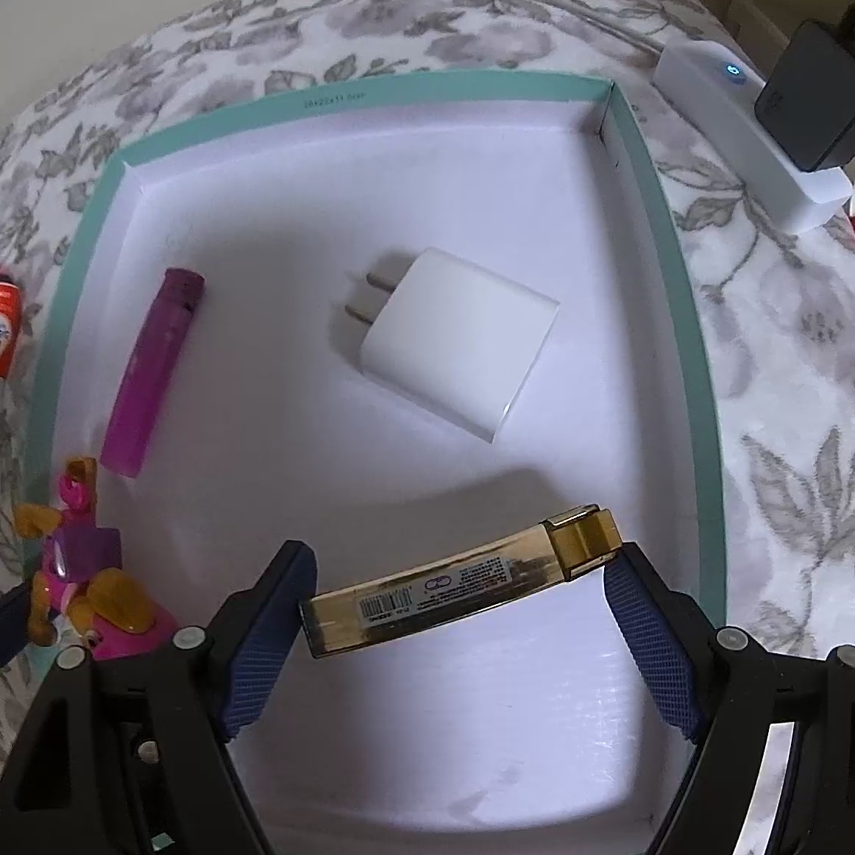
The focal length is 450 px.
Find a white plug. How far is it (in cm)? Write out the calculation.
Location: (457, 338)
Opposite edges: (387, 302), (527, 374)
Size in the image = sqrt((527 - 387)^2 + (374 - 302)^2) = 157 px
True size ≈ 4.2 cm
Depth = focal length * true size / size in the image = 450 * 4.2 / 157 = 12.0 cm
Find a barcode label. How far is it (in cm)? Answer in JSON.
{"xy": [433, 591], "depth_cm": 10.1}
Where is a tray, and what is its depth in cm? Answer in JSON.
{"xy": [502, 733], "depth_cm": 11.8}
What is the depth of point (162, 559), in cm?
13.2
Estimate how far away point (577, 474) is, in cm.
13.5
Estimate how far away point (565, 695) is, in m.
0.120
